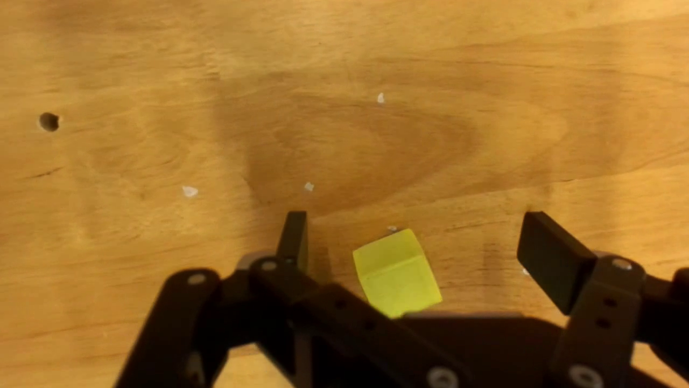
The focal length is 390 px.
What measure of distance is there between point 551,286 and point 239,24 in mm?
176

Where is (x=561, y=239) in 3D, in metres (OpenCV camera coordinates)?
(0.073, 0.015, 0.134)

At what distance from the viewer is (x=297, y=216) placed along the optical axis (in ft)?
0.485

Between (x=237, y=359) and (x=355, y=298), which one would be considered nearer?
(x=355, y=298)

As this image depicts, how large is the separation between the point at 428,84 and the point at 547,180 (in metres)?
0.082

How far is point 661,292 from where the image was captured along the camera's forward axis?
11.3 centimetres

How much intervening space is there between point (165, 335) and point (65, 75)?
0.171 meters

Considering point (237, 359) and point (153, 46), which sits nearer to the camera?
point (153, 46)

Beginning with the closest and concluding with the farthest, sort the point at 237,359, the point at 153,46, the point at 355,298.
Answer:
1. the point at 355,298
2. the point at 153,46
3. the point at 237,359

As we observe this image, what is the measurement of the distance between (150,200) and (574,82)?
0.227 m

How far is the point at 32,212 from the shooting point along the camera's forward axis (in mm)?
207

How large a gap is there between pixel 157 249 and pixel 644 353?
28.3 centimetres

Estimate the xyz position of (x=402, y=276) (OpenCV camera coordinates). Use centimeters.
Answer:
(2.7, 3.8, 18.6)

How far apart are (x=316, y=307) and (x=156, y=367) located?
0.111 ft

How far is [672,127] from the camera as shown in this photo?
206mm

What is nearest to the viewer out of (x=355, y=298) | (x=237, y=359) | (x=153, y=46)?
(x=355, y=298)

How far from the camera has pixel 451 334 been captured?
0.090 meters

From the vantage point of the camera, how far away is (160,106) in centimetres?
19.8

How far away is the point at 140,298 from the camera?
0.717ft

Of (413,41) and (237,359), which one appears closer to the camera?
(413,41)

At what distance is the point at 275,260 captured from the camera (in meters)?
0.115

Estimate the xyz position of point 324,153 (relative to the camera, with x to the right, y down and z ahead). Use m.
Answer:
(-0.011, -0.022, 0.205)

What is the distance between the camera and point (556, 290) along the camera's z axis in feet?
0.444
